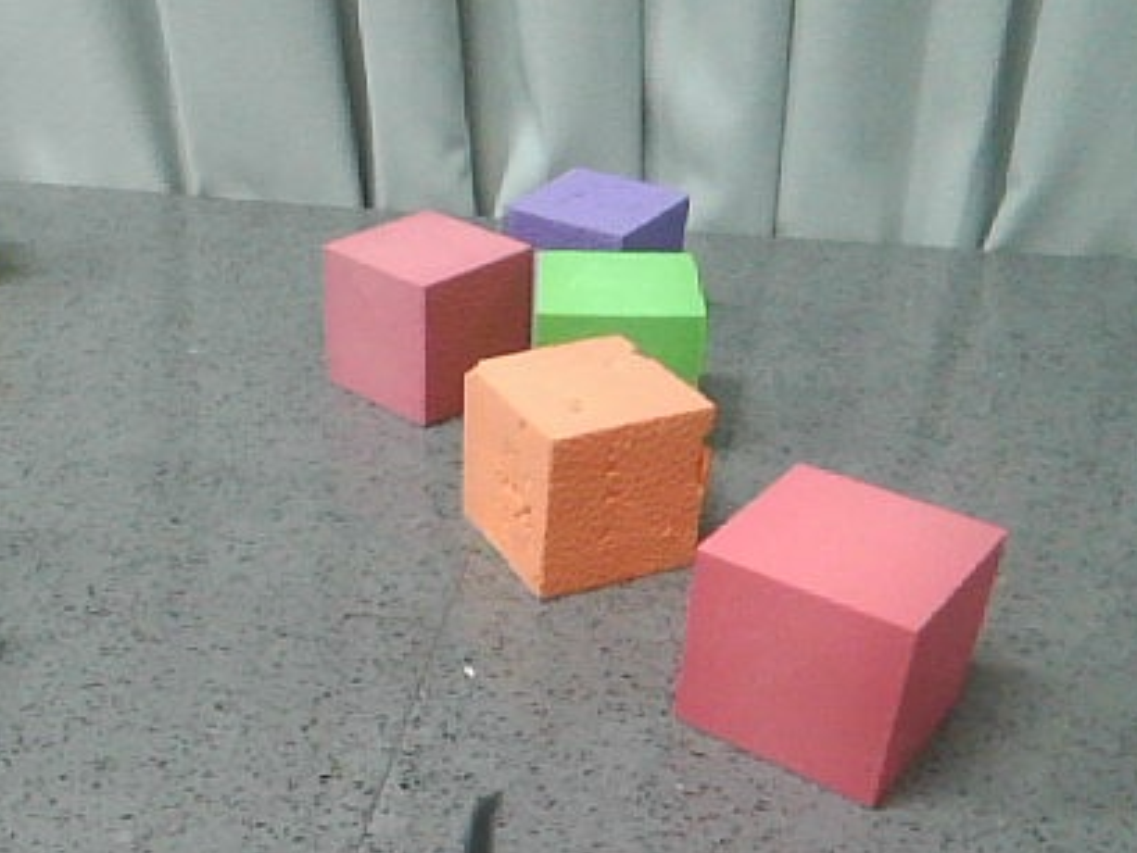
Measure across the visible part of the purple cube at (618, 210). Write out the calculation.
True size ≈ 7.8 cm
Edge pixels: (507, 208), (688, 212)
Size in the image = √((688 - 507)² + (212 - 208)²) = 181 px
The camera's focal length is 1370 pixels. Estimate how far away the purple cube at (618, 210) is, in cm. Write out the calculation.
Distance = focal length · true size / size in the image = 1370 · 7.8 / 181 = 59.0 cm
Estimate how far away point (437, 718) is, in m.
0.403
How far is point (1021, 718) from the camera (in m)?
0.402
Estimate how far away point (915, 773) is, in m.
0.382
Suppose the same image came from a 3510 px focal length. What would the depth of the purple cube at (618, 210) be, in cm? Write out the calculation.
Distance = focal length · true size / size in the image = 3510 · 7.8 / 181 = 151.3 cm
